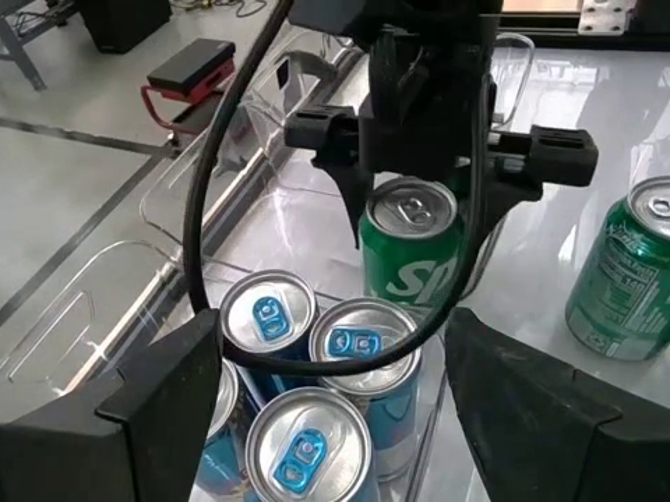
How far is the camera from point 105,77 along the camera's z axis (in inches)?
112.27

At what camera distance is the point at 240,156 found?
19.16 inches

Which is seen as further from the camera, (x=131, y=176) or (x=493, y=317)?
(x=131, y=176)

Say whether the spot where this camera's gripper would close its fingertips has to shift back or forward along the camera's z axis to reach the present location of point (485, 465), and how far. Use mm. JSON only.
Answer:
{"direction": "back", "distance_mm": 21}

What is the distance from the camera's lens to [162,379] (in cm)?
6.9

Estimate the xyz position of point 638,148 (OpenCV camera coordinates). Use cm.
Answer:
(30.2, -10.3, 47.7)

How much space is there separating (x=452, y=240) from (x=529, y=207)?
0.203 m

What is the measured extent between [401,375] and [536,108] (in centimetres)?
45.8

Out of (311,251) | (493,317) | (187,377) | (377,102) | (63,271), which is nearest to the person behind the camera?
(187,377)

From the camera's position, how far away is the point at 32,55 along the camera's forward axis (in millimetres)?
3289

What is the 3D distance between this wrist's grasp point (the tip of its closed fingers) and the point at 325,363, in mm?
89

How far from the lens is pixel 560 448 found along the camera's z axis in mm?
68

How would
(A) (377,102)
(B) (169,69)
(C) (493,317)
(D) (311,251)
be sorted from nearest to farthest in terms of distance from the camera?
(A) (377,102) < (C) (493,317) < (D) (311,251) < (B) (169,69)

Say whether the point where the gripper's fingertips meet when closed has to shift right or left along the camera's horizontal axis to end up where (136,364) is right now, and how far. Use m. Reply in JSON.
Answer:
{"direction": "left", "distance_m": 0.034}

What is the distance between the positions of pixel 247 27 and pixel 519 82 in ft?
9.467

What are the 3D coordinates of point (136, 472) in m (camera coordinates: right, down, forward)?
(-0.028, 0.031, 0.061)

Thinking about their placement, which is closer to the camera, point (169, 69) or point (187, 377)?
point (187, 377)

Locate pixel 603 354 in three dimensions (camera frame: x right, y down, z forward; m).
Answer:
(0.190, 0.074, 0.337)

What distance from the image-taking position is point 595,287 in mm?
303

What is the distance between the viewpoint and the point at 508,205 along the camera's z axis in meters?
0.266

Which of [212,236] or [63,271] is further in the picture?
[63,271]

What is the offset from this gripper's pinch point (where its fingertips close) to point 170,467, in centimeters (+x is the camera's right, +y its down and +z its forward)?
(-2.8, 1.7, -3.7)

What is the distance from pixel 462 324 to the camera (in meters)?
0.100

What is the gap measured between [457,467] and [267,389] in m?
0.152

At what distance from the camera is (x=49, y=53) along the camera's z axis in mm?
3258

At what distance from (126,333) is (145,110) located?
2.443m

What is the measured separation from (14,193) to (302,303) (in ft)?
8.102
